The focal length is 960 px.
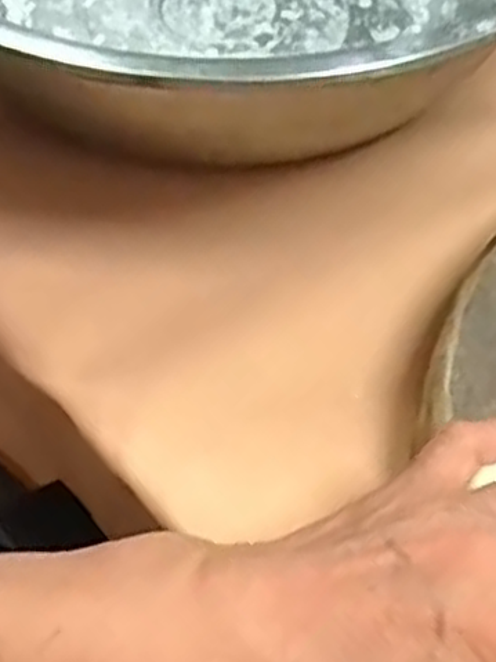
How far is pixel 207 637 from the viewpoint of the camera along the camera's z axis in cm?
23.4

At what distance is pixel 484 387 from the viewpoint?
12.60 inches

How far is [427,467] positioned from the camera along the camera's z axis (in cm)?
28.0

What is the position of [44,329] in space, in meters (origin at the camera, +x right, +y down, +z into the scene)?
(-0.080, -0.001, 0.375)

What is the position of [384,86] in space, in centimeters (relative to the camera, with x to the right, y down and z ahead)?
(5.3, -9.4, 36.5)

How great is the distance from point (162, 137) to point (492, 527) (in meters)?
0.20

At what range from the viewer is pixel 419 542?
244 mm

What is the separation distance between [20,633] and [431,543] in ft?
0.34

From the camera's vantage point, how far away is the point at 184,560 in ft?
0.83

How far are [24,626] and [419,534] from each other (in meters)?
0.10

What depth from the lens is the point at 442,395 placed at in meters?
0.32

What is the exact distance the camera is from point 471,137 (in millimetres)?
438

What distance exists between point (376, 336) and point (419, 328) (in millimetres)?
18

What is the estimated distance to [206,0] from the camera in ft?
1.63

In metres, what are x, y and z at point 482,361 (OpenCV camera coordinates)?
(0.080, 0.010, 0.327)

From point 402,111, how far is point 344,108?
0.04 meters

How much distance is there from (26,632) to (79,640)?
1.3 cm

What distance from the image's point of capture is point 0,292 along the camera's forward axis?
0.39m
